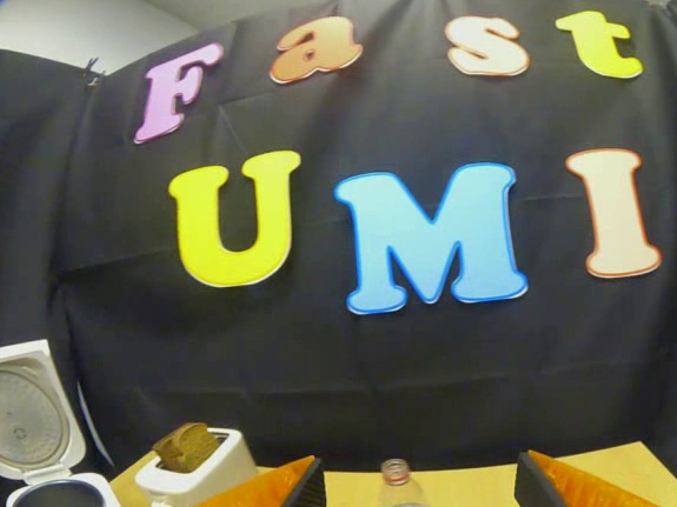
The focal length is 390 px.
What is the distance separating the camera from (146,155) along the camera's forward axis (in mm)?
920

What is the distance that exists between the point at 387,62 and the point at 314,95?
0.198m

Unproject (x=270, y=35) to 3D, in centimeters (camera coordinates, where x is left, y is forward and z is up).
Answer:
(23.5, 92.2, 71.5)

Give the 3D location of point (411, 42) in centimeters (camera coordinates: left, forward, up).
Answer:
(-14.7, 82.6, 61.9)

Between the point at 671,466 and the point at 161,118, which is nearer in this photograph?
the point at 671,466

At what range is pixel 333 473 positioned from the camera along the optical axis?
2.193 feet

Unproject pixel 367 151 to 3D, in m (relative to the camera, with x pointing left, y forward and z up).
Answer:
(-0.055, 0.804, 0.254)

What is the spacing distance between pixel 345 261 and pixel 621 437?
76.2 centimetres

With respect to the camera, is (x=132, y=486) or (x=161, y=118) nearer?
(x=132, y=486)

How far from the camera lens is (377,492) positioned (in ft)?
1.887

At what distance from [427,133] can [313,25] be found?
0.540m

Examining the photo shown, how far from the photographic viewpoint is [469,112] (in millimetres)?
764

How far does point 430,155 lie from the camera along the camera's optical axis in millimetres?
770

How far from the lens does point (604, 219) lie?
0.653 m

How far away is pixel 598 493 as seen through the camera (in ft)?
0.245

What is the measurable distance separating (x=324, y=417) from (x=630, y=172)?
922 mm

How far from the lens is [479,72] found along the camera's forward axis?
77.6cm

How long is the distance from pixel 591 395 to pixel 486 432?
24.5 centimetres

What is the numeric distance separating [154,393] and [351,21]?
3.994 ft

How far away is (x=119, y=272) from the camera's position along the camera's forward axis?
88.8 centimetres
